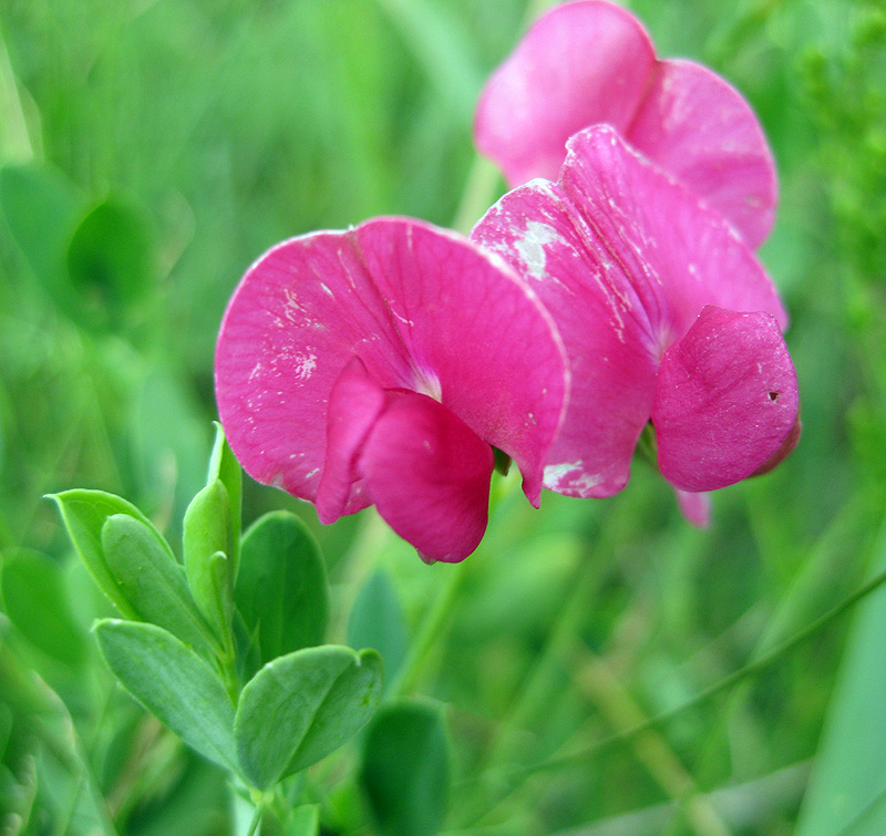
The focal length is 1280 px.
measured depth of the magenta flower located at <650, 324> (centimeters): 7.1
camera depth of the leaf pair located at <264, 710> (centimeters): 6.2
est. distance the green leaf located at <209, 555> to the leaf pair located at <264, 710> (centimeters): 0.8
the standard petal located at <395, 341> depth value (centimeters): 6.7
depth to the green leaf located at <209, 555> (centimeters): 6.4
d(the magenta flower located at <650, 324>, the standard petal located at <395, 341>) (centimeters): 1.5
